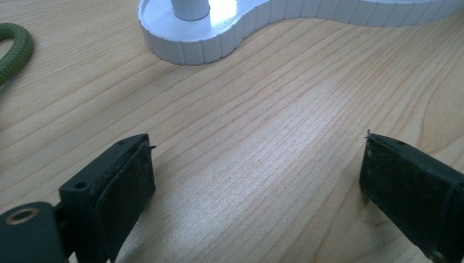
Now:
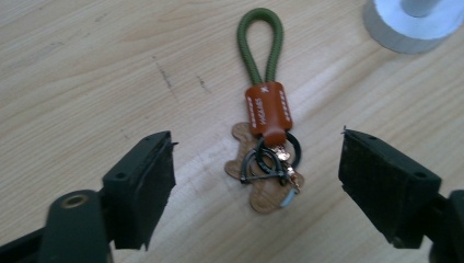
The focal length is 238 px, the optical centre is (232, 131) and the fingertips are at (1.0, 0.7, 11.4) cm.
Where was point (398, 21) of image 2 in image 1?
[170, 29]
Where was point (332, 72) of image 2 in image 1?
[84, 94]
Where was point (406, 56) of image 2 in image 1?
[189, 68]
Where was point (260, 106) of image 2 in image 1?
out of view
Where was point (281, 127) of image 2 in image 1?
out of view
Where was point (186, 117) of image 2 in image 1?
out of view
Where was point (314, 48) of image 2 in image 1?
[71, 67]
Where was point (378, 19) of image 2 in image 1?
[148, 33]
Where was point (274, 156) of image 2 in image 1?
out of view
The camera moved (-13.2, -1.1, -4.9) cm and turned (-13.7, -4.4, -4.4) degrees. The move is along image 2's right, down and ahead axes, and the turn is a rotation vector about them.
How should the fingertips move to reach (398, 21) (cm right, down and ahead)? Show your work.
Match in image 1: (170, 29)
Lens distortion: small
With the camera's turn undone = (170, 29) rotated by (13.7, 4.4, 4.4) degrees = (193, -50)
Parallax in x = 193 − 398 = -205 px
Pixels from centre = 193 − 232 = -39 px
Depth = (focal length × move right − pixels from centre × move ahead) ÷ parallax = (238 × (-13.2) − (-39) × (-4.9)) ÷ (-205) = (-3141.6 − 191.1) ÷ (-205) = -3332.7 ÷ (-205) = 16.3 cm
Right of the camera ≈ 11.6 cm
Down from the camera ≈ -7.6 cm
From the fingertips = (right, down, depth) − fingertips = (11.6, -7.6, 16.3) − (1.0, 0.7, 11.4) = (10.6, -8.3, 4.9) cm
If I closed now, would that point be between the fingertips? no
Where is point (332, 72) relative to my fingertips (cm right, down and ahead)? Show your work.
Match in image 1: (84, 94)
Lens distortion: small
With the camera's turn undone = (84, 94) rotated by (13.7, 4.4, 4.4) degrees = (104, 24)
Parallax in x = 104 − 332 = -228 px
Pixels from centre = 104 − 232 = -128 px
Depth = (focal length × move right − pixels from centre × move ahead) ÷ parallax = (238 × (-13.2) − (-128) × (-4.9)) ÷ (-228) = (-3141.6 − 627.2) ÷ (-228) = -3768.8 ÷ (-228) = 16.5 cm
Right of the camera = (x − centre x) × depth ÷ focal length = (332 − 232) × 16.5 ÷ 238 = 6.9 cm
Down from the camera = (y − centre y) × depth ÷ focal length = (72 − 131) × 16.5 ÷ 238 = -4.1 cm
From the fingertips = (right, down, depth) − fingertips = (6.9, -4.1, 16.5) − (1.0, 0.7, 11.4) = (5.9, -4.8, 5.1) cm
If I closed now, would that point be between the fingertips? no
